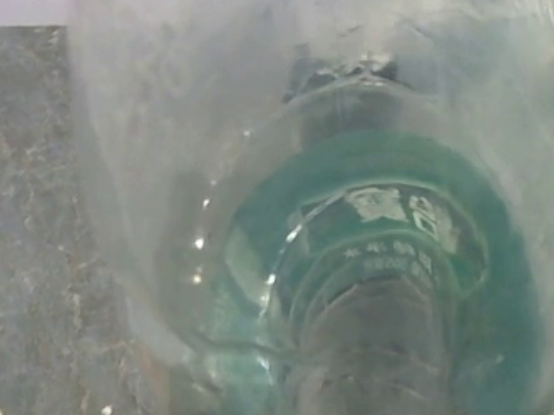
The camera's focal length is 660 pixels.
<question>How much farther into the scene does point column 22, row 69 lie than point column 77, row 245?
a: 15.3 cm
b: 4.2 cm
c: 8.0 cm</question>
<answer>a: 15.3 cm</answer>
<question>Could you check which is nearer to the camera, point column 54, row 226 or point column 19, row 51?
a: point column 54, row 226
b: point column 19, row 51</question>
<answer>a: point column 54, row 226</answer>
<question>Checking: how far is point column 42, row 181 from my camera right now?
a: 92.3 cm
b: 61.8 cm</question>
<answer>b: 61.8 cm</answer>
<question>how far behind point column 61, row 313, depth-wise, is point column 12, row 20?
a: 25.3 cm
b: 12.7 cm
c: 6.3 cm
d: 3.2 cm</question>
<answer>a: 25.3 cm</answer>
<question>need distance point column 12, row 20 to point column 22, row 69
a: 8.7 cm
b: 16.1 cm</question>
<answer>a: 8.7 cm</answer>
